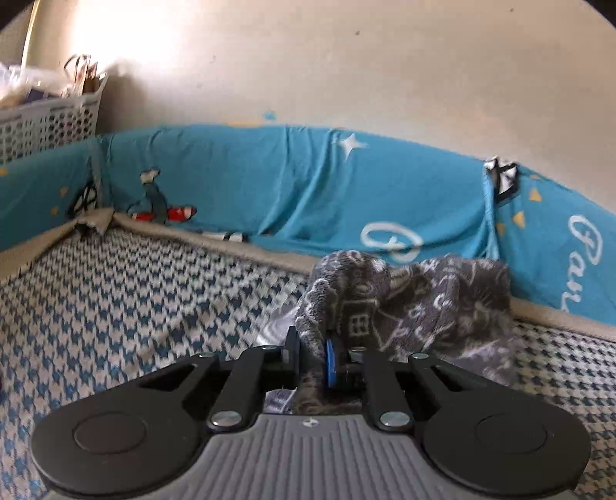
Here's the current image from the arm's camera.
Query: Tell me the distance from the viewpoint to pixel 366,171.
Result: 0.336 m
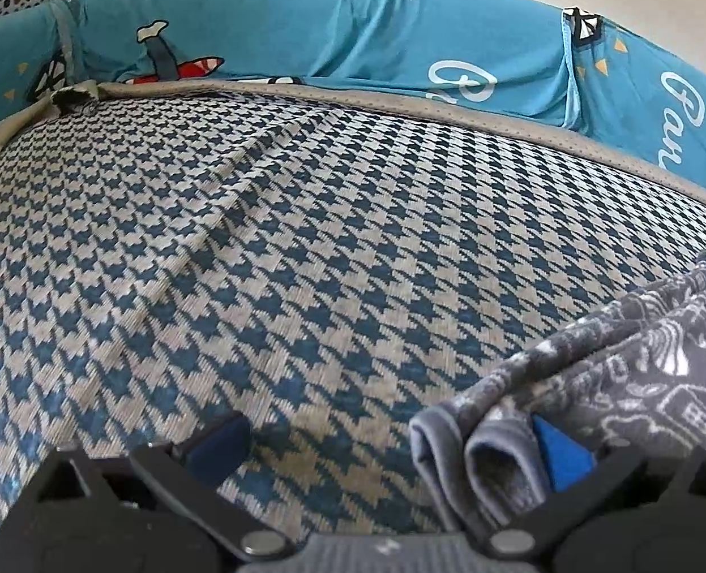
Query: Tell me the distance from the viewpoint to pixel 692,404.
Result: 0.130 m
